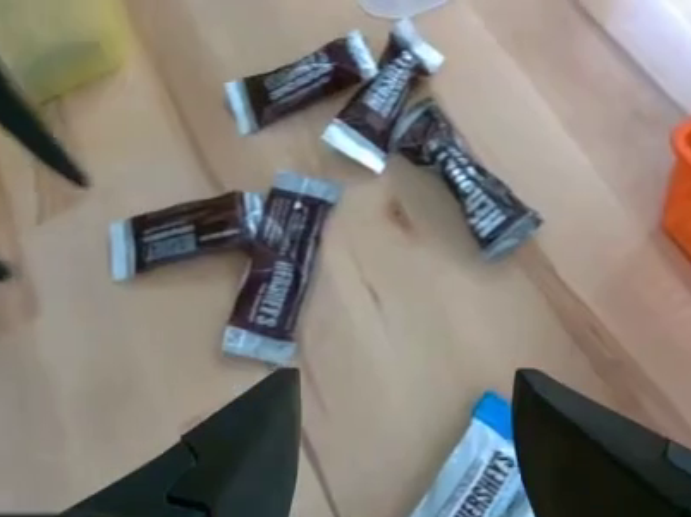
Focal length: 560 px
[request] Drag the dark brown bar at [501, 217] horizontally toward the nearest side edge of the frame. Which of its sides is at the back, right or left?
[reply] Left.
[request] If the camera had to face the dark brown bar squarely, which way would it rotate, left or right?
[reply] Right.
